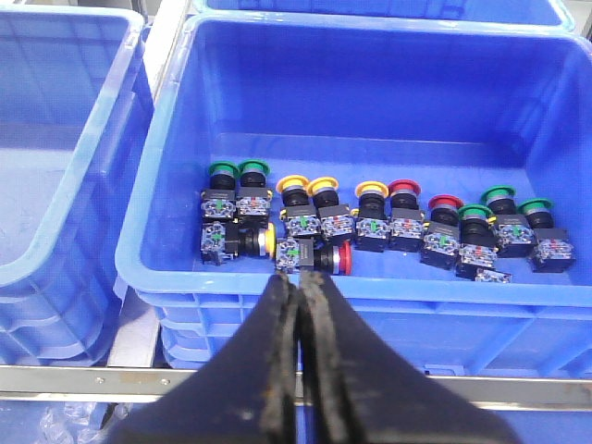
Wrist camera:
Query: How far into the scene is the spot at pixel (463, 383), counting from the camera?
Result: It's about 396 millimeters away.
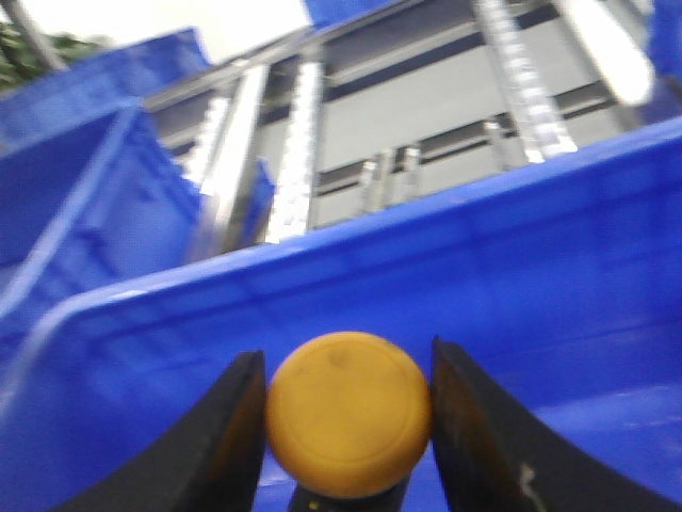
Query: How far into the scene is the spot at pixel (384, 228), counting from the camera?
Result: It's about 282 millimeters away.
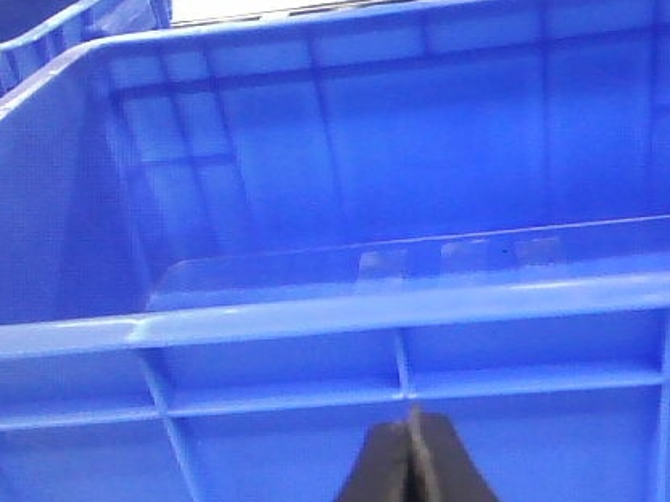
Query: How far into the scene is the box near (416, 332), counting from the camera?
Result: It's about 198 millimeters away.
